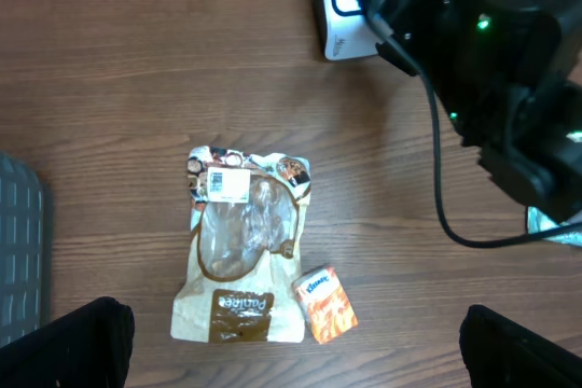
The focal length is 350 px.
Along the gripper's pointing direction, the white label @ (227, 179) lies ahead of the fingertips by 30.5 cm.
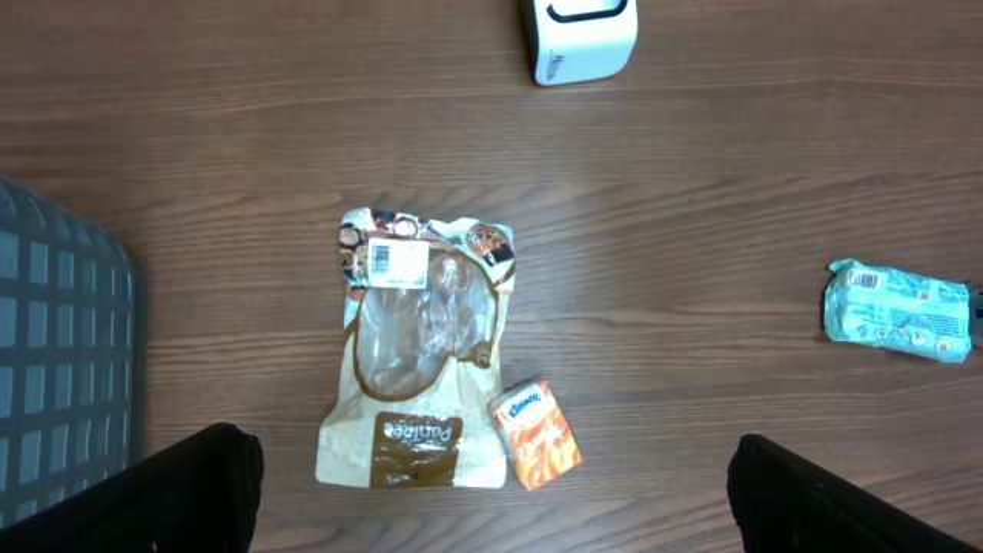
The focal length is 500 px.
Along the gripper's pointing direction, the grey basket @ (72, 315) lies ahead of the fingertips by 19.7 cm.
